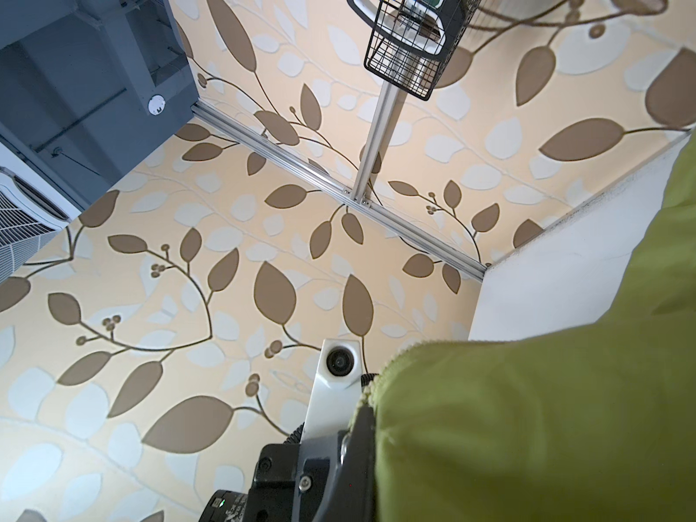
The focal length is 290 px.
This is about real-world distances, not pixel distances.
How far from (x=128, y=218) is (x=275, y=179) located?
0.364 m

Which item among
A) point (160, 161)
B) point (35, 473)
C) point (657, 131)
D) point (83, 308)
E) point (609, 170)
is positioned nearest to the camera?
point (657, 131)

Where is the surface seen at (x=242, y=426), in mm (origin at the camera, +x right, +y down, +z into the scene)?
(-216, 324, 643)

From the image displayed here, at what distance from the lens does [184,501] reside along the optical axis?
1.931 feet

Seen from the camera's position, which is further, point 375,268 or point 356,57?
point 375,268

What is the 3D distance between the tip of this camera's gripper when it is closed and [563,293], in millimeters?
494

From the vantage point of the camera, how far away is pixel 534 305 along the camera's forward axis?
0.507 m

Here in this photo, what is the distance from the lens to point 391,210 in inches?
33.56

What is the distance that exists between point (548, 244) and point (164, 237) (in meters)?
0.876

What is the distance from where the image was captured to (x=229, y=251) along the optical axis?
2.551ft

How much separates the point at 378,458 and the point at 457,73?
556 millimetres

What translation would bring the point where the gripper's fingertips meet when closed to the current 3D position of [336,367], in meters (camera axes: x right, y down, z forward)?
(-0.017, 0.043, 0.177)

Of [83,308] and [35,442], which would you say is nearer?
[35,442]

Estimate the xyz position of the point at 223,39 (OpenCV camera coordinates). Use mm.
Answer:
(-273, -464, 672)

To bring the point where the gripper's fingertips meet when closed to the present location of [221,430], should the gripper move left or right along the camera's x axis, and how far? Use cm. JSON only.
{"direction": "left", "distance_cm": 26.4}

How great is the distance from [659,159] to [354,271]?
0.631 m

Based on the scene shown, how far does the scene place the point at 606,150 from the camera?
1.455 feet

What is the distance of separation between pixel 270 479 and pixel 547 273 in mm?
536

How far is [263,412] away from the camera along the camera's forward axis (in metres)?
0.658

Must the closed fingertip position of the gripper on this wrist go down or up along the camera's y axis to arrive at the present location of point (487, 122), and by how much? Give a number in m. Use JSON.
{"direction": "up", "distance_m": 0.287}

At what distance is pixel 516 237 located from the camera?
684mm

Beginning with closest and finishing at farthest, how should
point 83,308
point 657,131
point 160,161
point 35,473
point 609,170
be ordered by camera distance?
point 657,131 → point 609,170 → point 35,473 → point 83,308 → point 160,161

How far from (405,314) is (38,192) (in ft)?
7.291

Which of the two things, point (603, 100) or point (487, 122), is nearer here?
point (603, 100)

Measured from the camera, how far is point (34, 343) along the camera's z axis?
64.9cm

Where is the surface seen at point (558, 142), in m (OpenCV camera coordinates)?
(0.369, -0.193, 0.472)

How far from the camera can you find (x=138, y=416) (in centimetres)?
62.7
